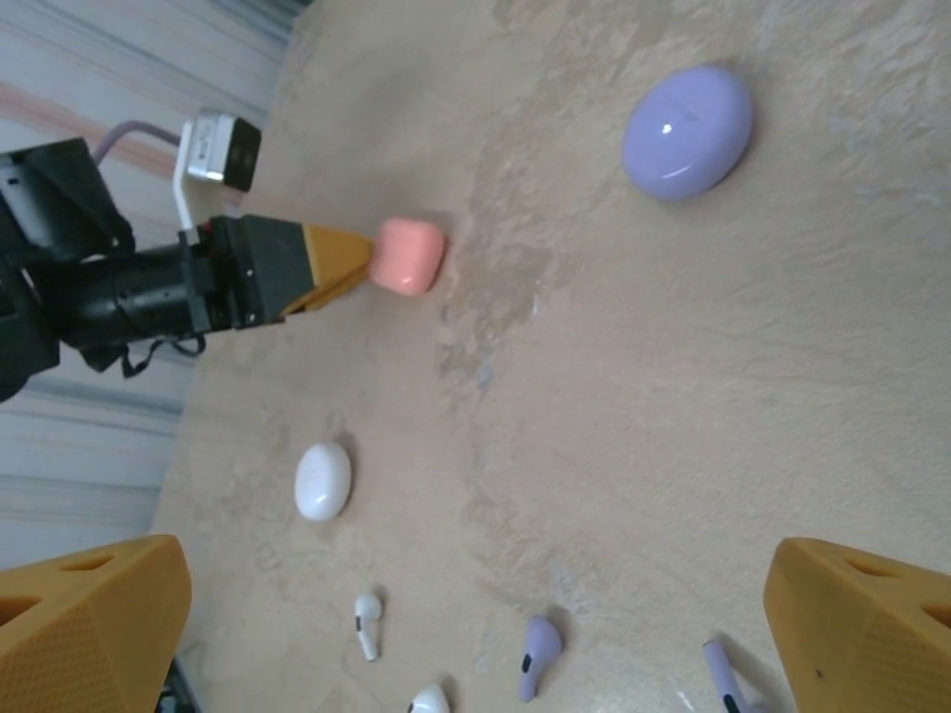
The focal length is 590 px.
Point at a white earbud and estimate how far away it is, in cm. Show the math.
Pixel: (367, 621)
Endpoints: (368, 593), (368, 661)
Apparent span = 661 - 593 = 68 px
Physical span ≈ 3.4 cm
Distance = focal length × physical span / apparent span = 590 × 3.4 / 68 = 29.5 cm
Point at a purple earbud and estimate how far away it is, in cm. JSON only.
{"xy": [538, 654], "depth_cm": 21.4}
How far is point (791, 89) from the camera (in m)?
0.204
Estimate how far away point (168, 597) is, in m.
0.090
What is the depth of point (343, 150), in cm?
51.0
